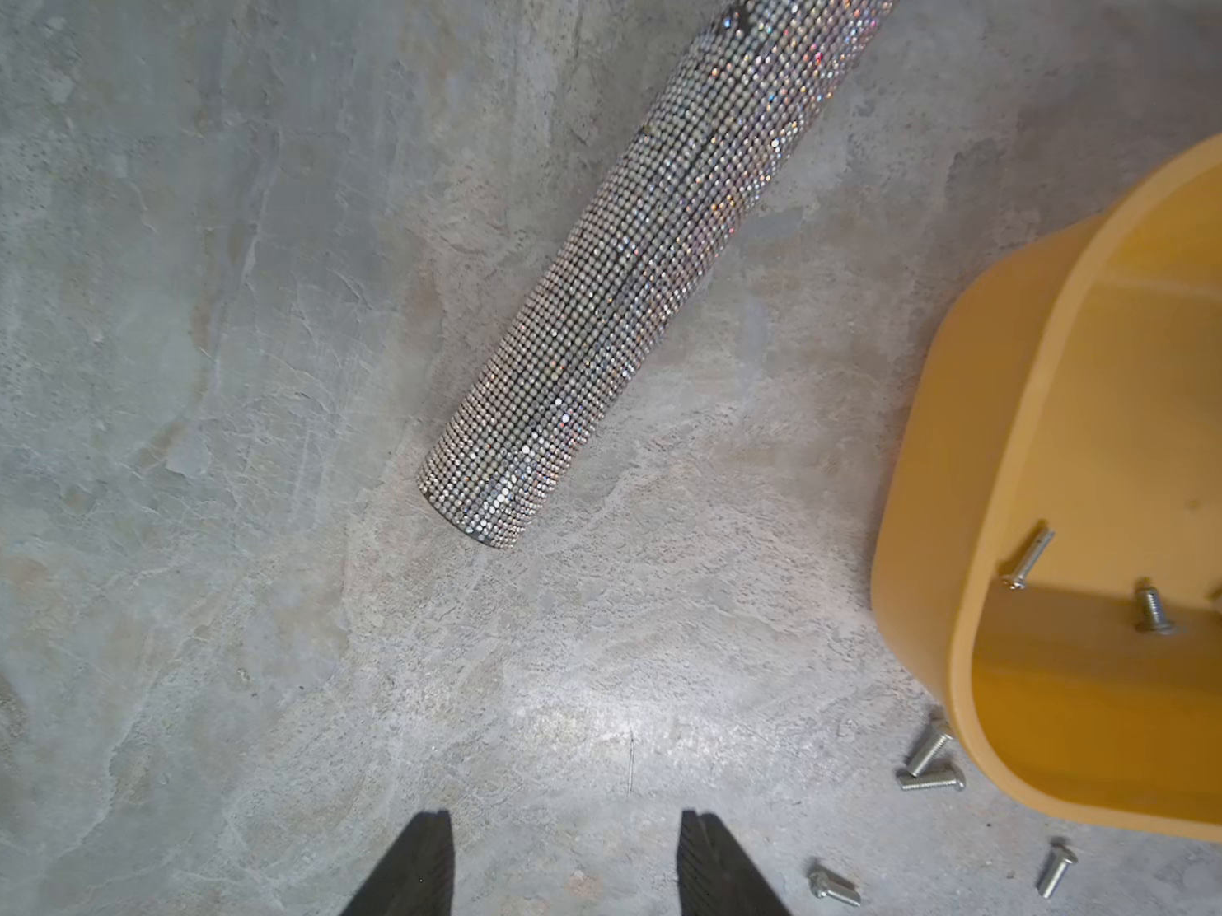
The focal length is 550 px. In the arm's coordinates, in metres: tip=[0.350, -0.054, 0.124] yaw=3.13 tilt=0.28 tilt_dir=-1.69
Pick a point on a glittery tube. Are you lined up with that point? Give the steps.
Glittery tube: at (757, 73)
Going straight down, the gripper lands at: (560, 598)
Gap right in the picture ≈ 0.049 m
Gap up in the picture ≈ 0.142 m
Picture right, in the arm's axes = (cos(yaw), sin(yaw)) = (cos(3.13), sin(3.13)) = (-1.000, 0.012)
Picture up, in the arm's axes = (-sin(yaw), cos(yaw)) = (-0.012, -1.000)
Move = gap right × picture right + gap up × picture up = 0.049 × (-1.000, 0.012) + 0.142 × (-0.012, -1.000) = (-0.051, -0.141) m
Target = tip + move = (0.350, -0.054) + (-0.051, -0.141) = (0.299, -0.195) m
Length of the move = √((-0.051)² + (-0.141)²) = 0.150 m
Lined up (within 0.02 m)? 0.150 ≥ 0.02, so no
